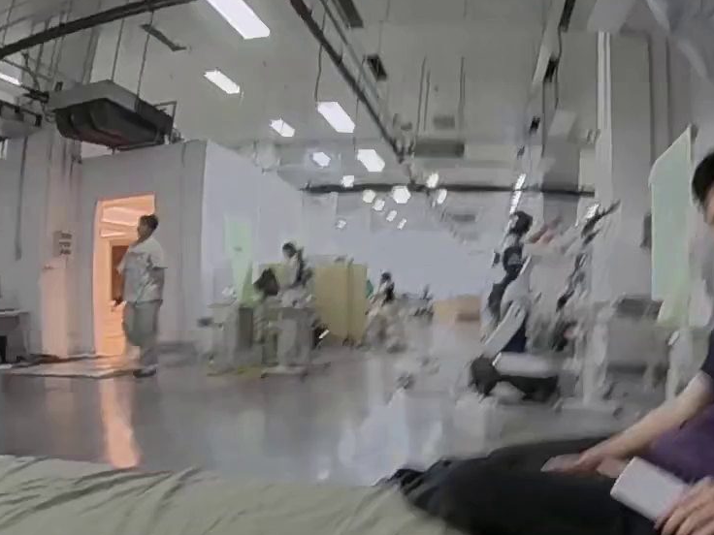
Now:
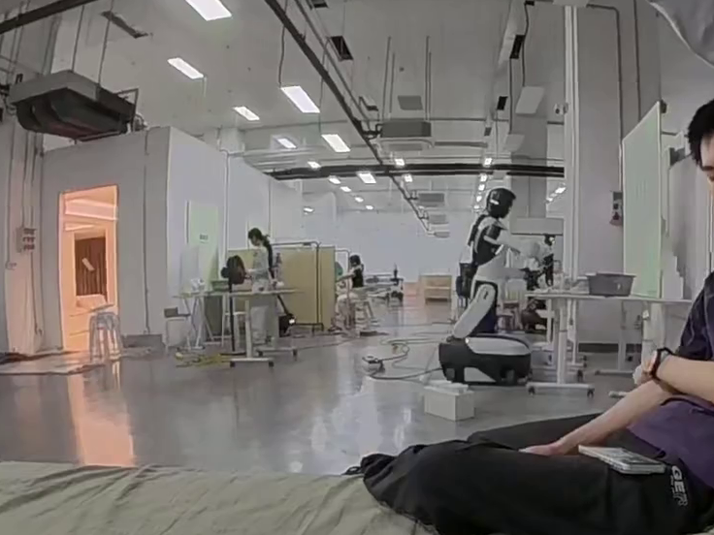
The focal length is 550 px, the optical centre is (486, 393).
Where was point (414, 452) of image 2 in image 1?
[444, 465]
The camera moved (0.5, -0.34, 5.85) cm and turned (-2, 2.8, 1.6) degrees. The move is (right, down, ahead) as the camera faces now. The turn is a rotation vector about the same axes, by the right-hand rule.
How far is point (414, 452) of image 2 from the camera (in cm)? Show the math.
Match in image 1: (444, 465)
Lens distortion: small
Without the rotation = (444, 465) rotated by (2, -2.8, -1.6) degrees = (419, 447)
Disparity in x = 419 - 414 = 5 px, too small to triangulate
Depth by eye: about 79.2 cm
